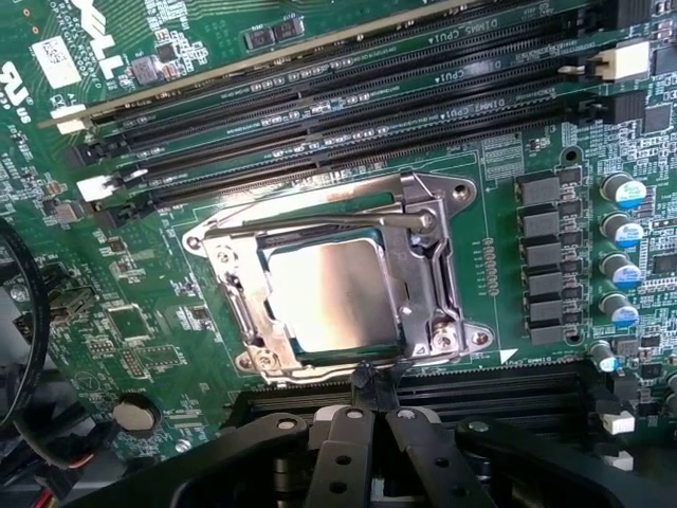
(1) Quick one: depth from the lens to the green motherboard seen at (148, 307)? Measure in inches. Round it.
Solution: 7 inches
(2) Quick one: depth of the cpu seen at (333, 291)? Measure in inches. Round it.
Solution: 6 inches
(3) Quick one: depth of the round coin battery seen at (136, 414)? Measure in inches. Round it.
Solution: 8 inches
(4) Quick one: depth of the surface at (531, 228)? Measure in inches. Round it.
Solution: 5 inches
